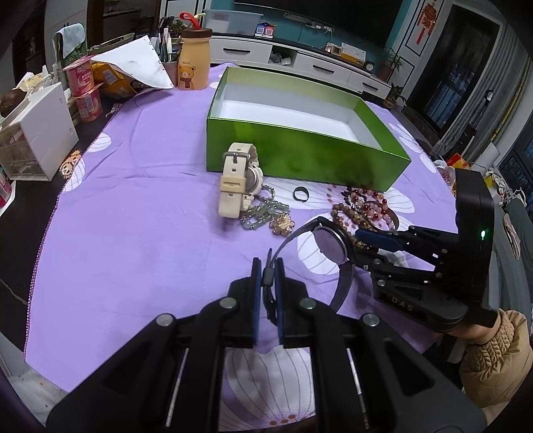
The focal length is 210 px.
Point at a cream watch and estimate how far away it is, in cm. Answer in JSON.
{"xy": [241, 181], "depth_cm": 17.2}
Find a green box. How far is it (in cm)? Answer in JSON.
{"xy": [291, 134], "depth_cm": 20.1}
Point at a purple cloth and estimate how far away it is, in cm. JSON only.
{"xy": [137, 242], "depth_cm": 16.9}
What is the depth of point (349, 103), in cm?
36.1
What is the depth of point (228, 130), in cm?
19.3
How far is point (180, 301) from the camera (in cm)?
15.1
